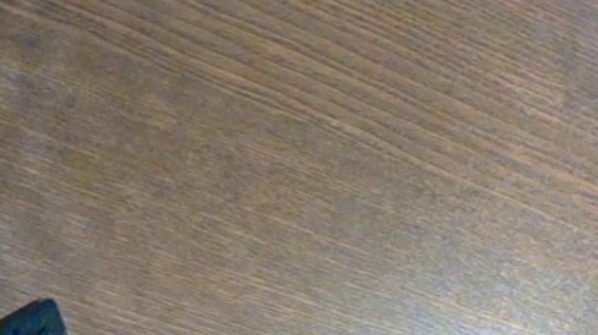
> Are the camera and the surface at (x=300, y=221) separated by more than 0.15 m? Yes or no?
yes
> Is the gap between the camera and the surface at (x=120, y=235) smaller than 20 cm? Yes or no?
no
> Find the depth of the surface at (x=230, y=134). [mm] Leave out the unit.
254
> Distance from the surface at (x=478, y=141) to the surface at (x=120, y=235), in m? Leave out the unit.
0.164
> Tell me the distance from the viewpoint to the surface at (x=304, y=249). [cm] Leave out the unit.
26.0
